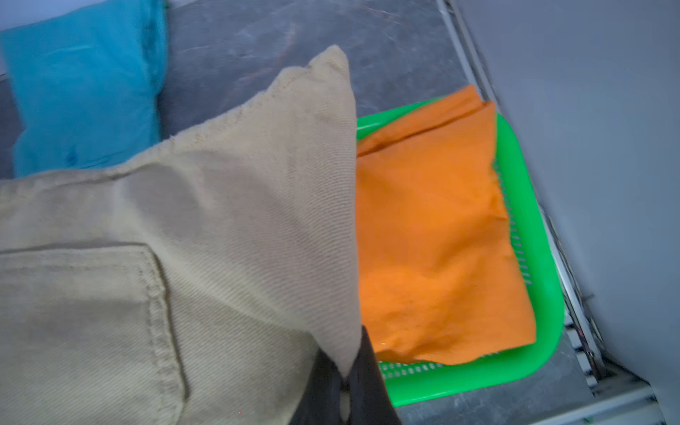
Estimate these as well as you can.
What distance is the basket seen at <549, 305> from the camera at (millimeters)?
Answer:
233
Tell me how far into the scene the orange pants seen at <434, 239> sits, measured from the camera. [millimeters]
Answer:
248
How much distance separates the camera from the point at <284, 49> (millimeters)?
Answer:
381
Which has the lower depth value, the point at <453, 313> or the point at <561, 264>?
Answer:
point at <453, 313>
